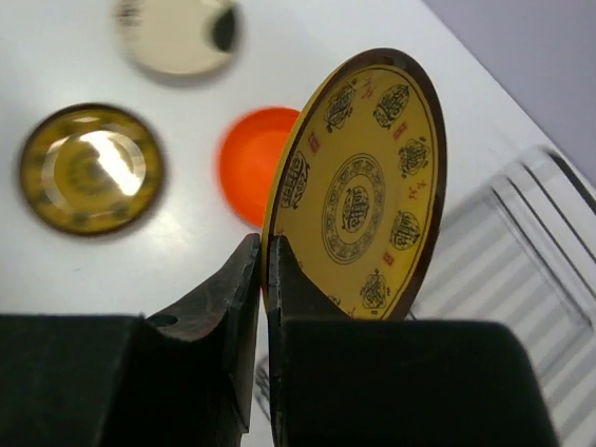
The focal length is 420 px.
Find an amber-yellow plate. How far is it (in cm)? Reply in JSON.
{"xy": [91, 167], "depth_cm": 44.8}
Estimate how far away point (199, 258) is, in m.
0.45
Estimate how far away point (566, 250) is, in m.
0.55
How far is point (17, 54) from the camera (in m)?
0.47
